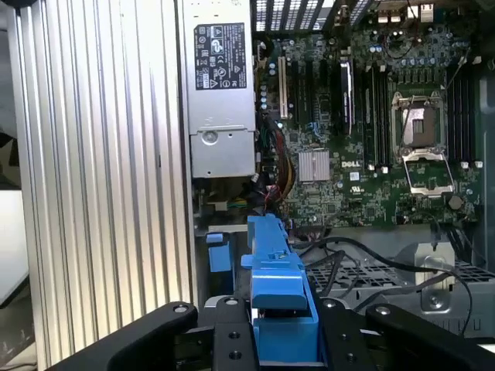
**Is the 6cm opening of the gripper wide enough for the square silver processor chip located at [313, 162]? Answer yes or no.**
Yes

**As the camera sees it, how much left or right, up or down, and forward or back does the square silver processor chip located at [313, 162] need to travel to get to the motherboard located at [373, 110]?**
Right 8.8cm, up 7.7cm, back 0.2cm

